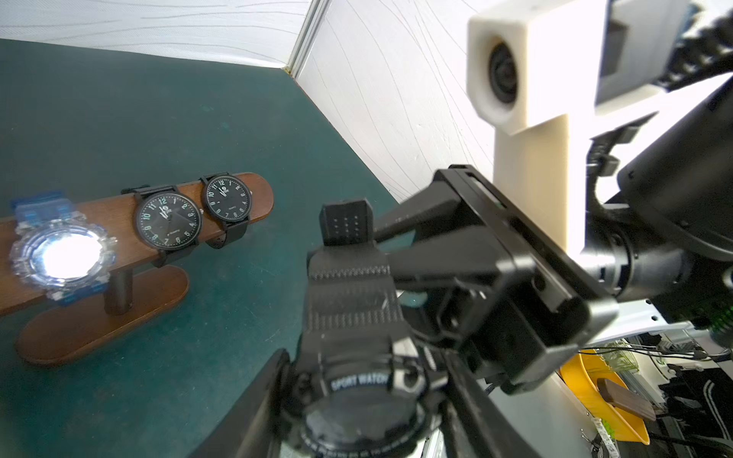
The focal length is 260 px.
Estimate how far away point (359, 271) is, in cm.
9.2
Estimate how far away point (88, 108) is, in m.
0.348
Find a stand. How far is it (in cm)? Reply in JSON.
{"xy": [72, 329], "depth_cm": 22.5}
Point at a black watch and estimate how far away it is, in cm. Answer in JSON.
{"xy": [225, 194], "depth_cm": 21.8}
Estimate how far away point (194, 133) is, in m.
0.426
